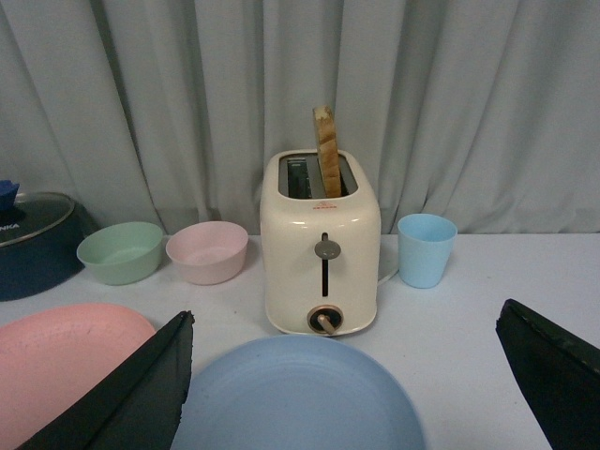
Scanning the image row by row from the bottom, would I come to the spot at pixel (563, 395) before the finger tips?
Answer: yep
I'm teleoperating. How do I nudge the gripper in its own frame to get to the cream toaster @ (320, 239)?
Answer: right 1.0cm, down 11.8cm and forward 23.0cm
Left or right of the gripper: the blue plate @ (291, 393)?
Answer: left
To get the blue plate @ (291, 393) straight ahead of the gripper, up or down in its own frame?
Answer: down
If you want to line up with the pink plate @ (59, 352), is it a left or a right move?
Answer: left
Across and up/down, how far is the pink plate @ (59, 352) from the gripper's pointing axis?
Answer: left 28.0cm and down 25.8cm
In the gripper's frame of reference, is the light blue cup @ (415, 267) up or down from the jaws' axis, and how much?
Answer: down 21.9cm
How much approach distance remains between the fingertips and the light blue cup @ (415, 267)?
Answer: 32.4cm
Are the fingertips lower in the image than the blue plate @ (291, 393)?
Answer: nope
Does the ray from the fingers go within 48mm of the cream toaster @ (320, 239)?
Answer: nope
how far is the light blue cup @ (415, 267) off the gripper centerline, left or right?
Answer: right 14.2cm
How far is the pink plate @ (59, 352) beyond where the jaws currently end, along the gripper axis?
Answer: 21.4cm
